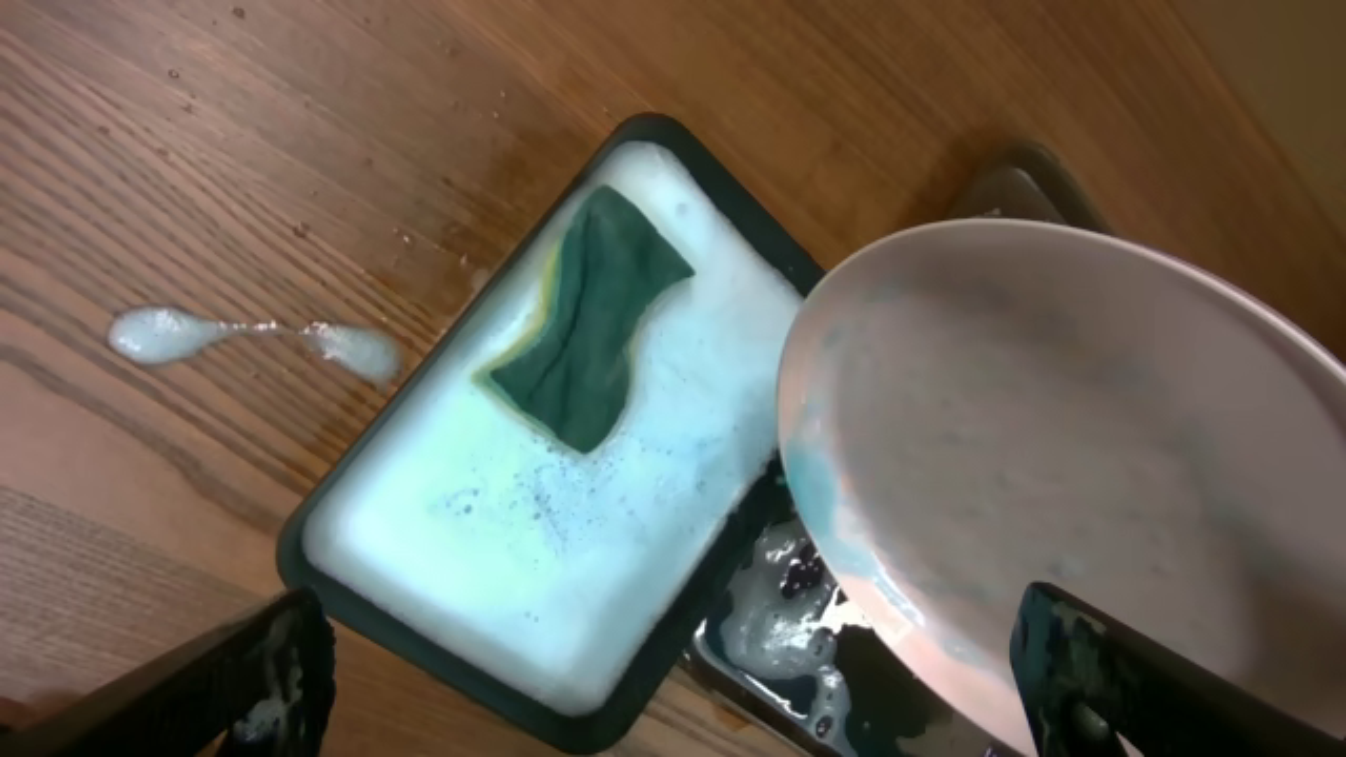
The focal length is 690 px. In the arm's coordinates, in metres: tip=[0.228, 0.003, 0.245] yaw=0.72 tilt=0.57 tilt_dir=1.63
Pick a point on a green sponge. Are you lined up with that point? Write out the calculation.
Green sponge: pixel (558, 375)
Spot straight below the gripper: (482, 438)
Offset right in the picture ≈ 0.036 m
Offset up in the picture ≈ 0.031 m
Picture right, in the arm's axes = (cos(yaw), sin(yaw)) = (cos(0.72), sin(0.72)) = (0.752, 0.659)
Picture up, in the arm's axes = (-sin(yaw), cos(yaw)) = (-0.659, 0.752)
Move = offset right * picture right + offset up * picture up = 0.036 * (0.752, 0.659) + 0.031 * (-0.659, 0.752) = (0.007, 0.047) m
New position = tip + move = (0.228, 0.003) + (0.007, 0.047) = (0.235, 0.050) m
Length of the move = sqrt(0.007^2 + 0.047^2) = 0.048 m
Lined up (within 0.02 m)? 0.048 >= 0.02, so no
